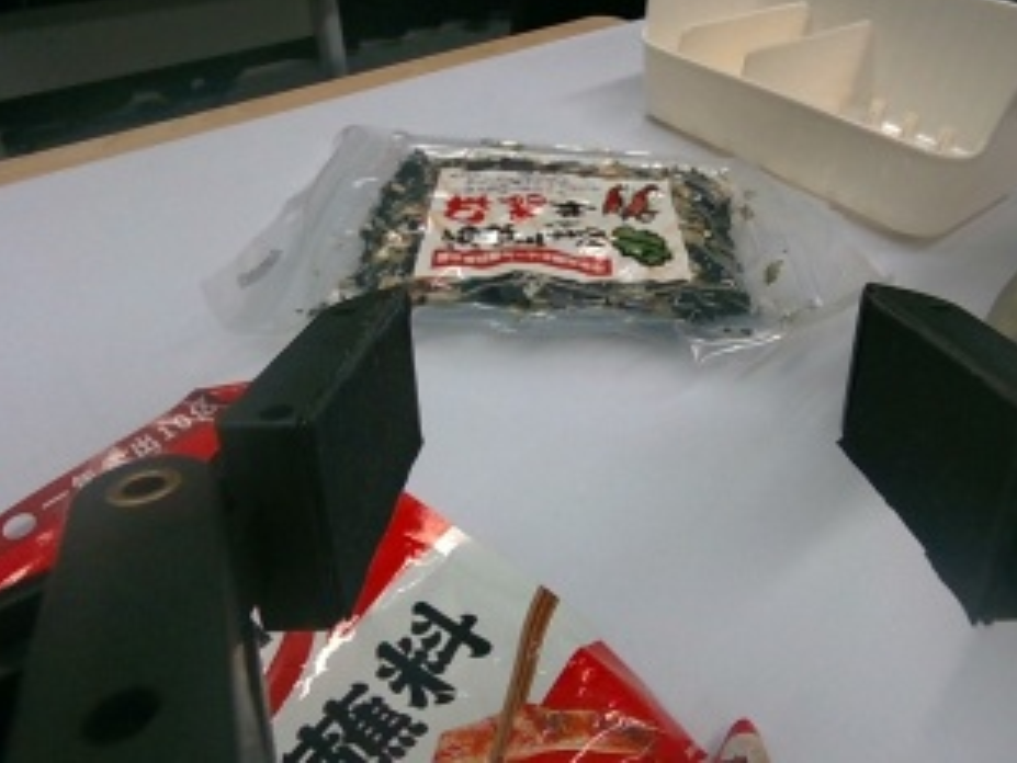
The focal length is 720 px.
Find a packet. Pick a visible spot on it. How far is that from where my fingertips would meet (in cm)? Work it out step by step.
Where the fingertips would meet: at (620, 338), depth ≈ 10.8 cm
Packet: at (534, 238), depth ≈ 32.3 cm
Forward = object depth − fingertip depth = 32.3 − 10.8 = 21.5 cm
Right of the fingertips ≈ -2.9 cm
Down from the fingertips ≈ -5.5 cm
Straight-line distance = √(forward² + right² + down²) = √(21.5² + (-2.9)² + (-5.5)²) = 22.4 cm
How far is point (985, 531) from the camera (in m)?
0.080
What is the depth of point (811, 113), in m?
0.372
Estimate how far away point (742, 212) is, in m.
0.360
